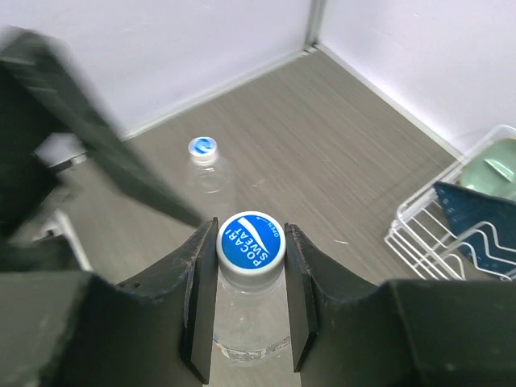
The labelled bottle at (210, 172) doesn't move. Which direction in the frame, up or down, does the cap at (251, 237) have to travel to reach it?
Answer:
Up
Versus the labelled bottle at (210, 172), is the cap at (251, 237) closer or farther in camera depth?
Answer:
Closer
Please say whether the cap at (251, 237) is too wide for gripper fingers that open to 3.9 centimeters. Yes or no?
Answer:
No
